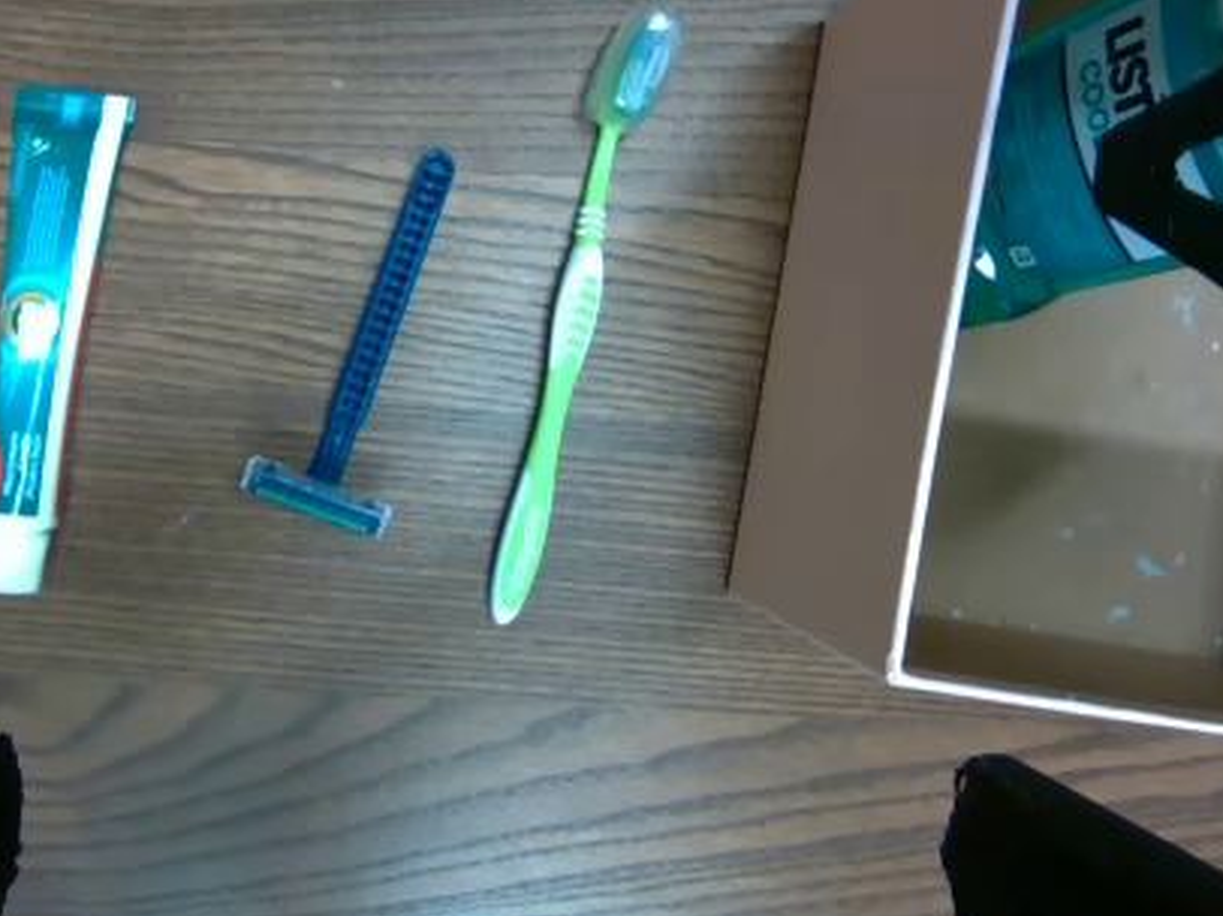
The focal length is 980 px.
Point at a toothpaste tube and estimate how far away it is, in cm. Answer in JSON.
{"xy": [70, 125], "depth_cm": 27.8}
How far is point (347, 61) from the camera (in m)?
0.293
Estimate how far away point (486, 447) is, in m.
0.302
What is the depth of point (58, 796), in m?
0.293
